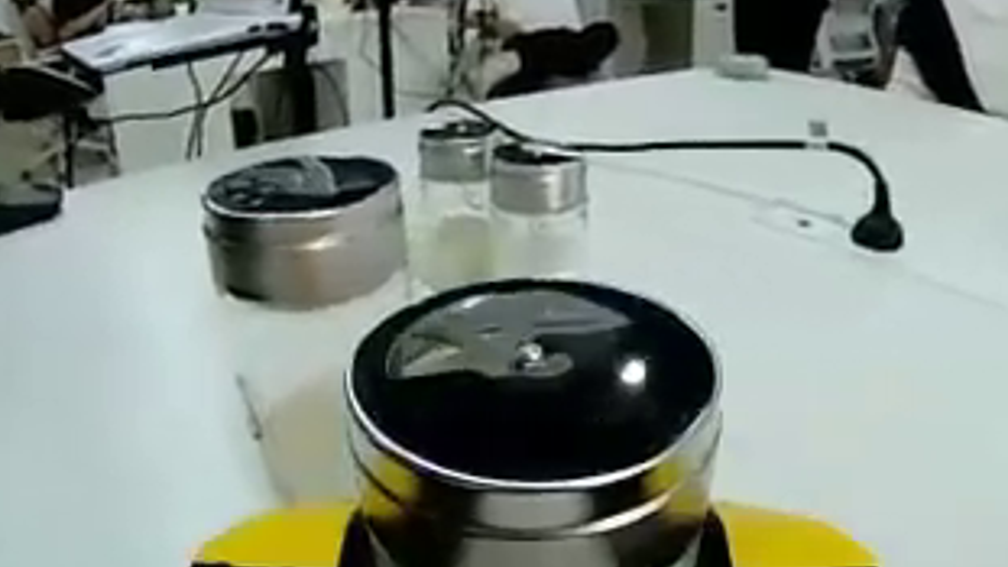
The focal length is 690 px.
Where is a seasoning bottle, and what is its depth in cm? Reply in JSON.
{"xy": [529, 416], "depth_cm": 8.3}
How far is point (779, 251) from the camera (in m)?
0.41
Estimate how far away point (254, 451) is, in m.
0.24
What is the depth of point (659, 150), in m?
0.63
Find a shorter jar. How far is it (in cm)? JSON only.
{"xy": [536, 186], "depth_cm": 29.5}
